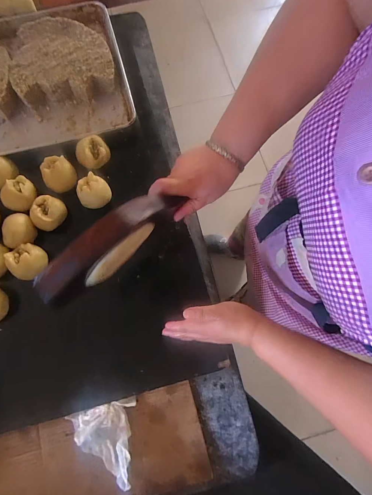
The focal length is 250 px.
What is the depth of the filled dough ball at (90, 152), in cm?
59.3
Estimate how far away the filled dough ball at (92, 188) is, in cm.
56.4
